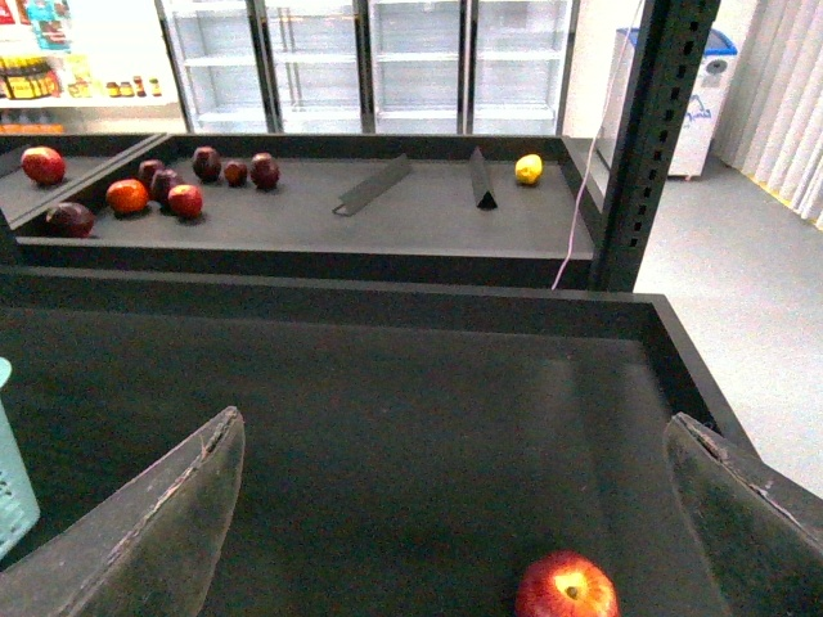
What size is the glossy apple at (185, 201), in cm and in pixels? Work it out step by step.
Actual size: about 7.4 cm
Edge pixels: (185, 185), (185, 217)
Apparent size = 217 - 185 = 32 px
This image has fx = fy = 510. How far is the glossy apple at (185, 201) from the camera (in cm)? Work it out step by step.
Depth = focal length * actual size / apparent size = 510 * 7.4 / 32 = 117.9 cm
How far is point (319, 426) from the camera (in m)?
0.647
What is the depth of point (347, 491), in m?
0.567
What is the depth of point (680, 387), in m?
0.641
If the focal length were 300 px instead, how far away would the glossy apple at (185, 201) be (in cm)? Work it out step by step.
Depth = focal length * actual size / apparent size = 300 * 7.4 / 32 = 69.4 cm
